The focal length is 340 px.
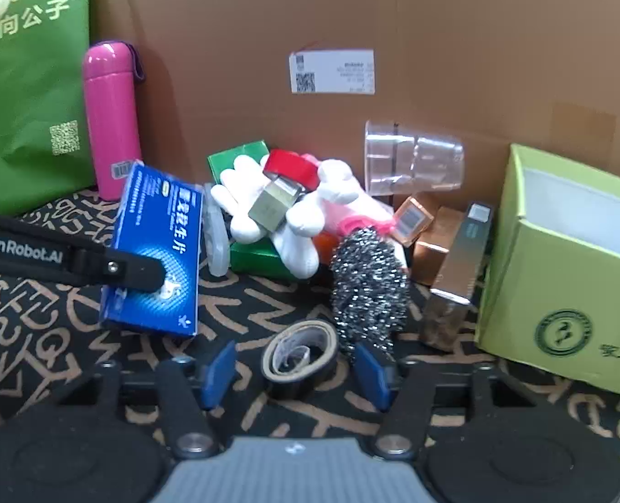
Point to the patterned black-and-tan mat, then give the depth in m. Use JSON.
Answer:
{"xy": [42, 378], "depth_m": 0.152}

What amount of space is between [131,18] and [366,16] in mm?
292

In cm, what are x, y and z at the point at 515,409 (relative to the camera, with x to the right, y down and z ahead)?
(4.8, 3.6, 6.2)

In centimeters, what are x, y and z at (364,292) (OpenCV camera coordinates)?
(2.8, 2.1, 17.4)

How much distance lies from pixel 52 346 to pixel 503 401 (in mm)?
249

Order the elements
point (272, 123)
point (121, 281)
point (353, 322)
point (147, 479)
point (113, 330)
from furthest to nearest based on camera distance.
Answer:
point (272, 123) > point (113, 330) > point (353, 322) > point (121, 281) > point (147, 479)

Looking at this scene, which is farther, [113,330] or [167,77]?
[167,77]

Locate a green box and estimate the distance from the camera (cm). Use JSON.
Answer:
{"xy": [238, 159], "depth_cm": 31.1}

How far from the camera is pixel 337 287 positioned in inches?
7.38

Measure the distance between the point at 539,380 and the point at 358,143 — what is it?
0.25 meters

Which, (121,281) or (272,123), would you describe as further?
(272,123)

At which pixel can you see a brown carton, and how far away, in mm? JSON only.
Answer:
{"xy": [452, 36], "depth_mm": 219}

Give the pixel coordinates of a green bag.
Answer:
(15,104)

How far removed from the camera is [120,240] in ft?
0.54

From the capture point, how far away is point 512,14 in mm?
186

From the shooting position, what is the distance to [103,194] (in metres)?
0.36

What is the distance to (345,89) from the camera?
11.05 inches

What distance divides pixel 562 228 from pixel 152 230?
32.4cm

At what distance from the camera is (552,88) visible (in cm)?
20.4

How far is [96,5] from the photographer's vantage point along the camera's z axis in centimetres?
30.5

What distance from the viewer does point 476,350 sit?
0.595 feet

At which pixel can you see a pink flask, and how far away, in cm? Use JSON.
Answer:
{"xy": [111, 123], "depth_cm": 32.7}

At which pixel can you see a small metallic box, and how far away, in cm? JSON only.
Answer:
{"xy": [275, 205], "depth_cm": 22.1}
